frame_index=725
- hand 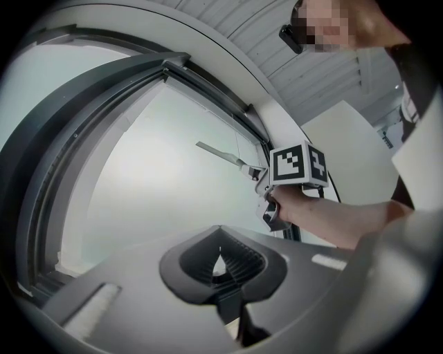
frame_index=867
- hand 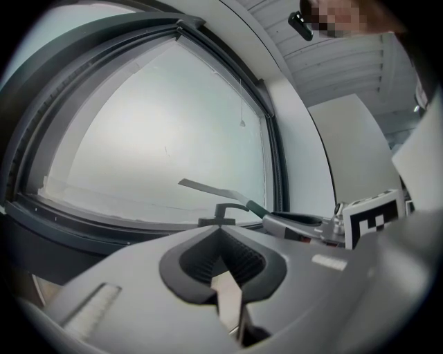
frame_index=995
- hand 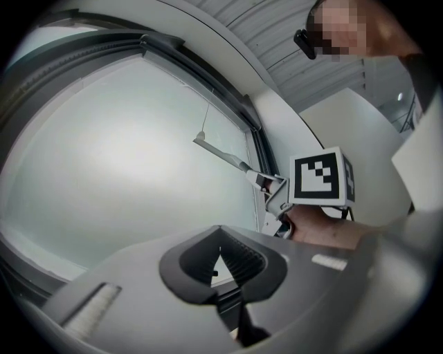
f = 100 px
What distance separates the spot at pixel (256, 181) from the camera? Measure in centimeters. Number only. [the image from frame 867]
49.7

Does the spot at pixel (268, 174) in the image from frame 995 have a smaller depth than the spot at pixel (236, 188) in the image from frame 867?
Nope

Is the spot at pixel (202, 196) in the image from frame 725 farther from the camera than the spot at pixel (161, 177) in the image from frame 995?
Yep

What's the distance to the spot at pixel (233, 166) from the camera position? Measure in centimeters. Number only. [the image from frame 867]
38.0

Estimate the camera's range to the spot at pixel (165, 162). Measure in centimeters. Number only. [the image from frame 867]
20.8

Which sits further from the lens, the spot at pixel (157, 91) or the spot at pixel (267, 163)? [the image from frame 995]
spot at pixel (267, 163)

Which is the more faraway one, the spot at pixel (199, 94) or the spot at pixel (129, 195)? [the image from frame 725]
spot at pixel (199, 94)

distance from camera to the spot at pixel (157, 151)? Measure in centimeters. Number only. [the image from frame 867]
19.9

